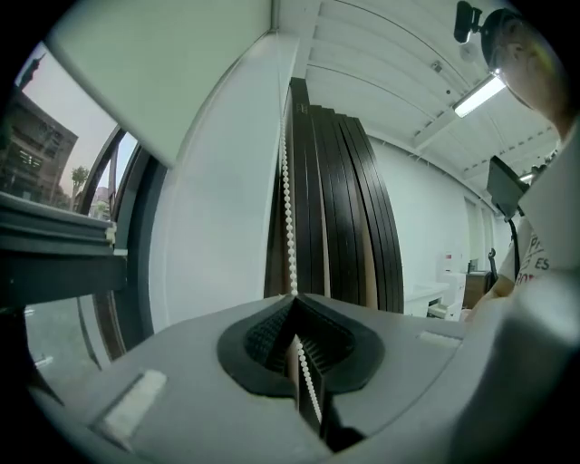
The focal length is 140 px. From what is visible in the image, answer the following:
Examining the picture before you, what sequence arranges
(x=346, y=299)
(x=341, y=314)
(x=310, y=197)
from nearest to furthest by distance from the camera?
(x=341, y=314)
(x=310, y=197)
(x=346, y=299)

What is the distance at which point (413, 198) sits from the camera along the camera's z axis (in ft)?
4.91

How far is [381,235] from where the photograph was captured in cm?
43.8

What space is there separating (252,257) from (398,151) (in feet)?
8.29

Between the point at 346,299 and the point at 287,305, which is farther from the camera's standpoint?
the point at 346,299

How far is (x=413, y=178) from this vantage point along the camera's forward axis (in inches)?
61.39

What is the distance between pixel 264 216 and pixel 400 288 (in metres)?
0.56

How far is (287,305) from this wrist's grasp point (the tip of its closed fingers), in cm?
1.9

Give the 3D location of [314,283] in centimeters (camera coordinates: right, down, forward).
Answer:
(5.2, 11.9, 28.8)

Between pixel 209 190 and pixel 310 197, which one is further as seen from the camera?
pixel 310 197

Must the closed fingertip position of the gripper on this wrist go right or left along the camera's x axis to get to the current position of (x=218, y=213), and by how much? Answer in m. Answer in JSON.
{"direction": "left", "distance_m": 0.144}

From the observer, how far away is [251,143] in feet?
0.86

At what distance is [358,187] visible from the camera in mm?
465

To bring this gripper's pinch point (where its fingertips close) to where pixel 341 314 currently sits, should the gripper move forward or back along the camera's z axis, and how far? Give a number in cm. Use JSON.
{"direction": "back", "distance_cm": 3.9}

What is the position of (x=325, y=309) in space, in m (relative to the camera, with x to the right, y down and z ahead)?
(0.023, 0.053, 0.081)

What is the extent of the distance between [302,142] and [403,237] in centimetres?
173.9

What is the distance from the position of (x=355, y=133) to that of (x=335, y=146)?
0.15 m

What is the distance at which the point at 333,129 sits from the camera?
49.7 cm

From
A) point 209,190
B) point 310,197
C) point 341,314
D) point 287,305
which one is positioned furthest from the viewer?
point 310,197

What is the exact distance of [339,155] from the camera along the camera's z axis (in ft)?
1.56

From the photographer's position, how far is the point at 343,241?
1.400 feet

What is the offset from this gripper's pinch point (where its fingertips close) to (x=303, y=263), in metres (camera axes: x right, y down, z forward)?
(0.019, 0.021, 0.182)

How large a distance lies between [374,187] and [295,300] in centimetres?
53.1

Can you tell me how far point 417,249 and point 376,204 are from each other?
64.71 inches

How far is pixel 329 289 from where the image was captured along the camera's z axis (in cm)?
40.0

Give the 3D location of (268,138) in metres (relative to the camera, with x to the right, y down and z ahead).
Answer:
(-0.048, -0.201, 0.266)
